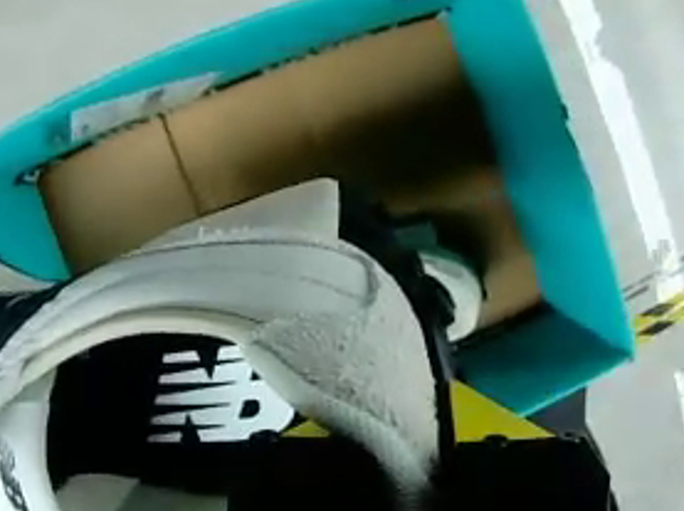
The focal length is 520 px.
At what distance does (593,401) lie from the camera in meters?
1.30

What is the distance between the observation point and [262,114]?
42.1cm

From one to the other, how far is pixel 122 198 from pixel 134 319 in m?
0.37

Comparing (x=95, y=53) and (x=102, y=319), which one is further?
(x=95, y=53)

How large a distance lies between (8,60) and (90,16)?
10.74 inches

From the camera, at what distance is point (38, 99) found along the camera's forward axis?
45.26 inches

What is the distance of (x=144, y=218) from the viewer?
0.43 m

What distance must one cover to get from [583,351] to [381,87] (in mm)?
265

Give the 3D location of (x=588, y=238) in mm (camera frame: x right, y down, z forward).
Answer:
(159, -9, 312)

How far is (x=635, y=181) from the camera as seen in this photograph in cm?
123.5

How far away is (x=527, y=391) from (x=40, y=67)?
1.34 metres

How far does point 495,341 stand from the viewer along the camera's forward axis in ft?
1.42

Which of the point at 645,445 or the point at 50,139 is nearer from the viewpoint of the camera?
the point at 50,139

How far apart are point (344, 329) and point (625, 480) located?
5.512 ft

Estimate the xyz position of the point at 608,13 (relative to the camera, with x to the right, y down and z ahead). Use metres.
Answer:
(0.701, -0.643, 1.156)

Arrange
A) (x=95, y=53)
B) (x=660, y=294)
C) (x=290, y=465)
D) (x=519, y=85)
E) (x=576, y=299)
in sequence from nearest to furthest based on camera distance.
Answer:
1. (x=290, y=465)
2. (x=519, y=85)
3. (x=576, y=299)
4. (x=95, y=53)
5. (x=660, y=294)

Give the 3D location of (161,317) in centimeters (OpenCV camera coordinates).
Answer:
(-3.4, 1.2, 9.4)

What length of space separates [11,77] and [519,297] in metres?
1.35

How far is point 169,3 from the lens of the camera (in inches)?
44.26

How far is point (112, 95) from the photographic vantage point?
29.6 centimetres

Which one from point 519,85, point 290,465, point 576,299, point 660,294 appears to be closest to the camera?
point 290,465

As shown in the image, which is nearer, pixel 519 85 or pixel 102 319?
pixel 102 319

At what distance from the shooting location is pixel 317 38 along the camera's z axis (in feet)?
1.17
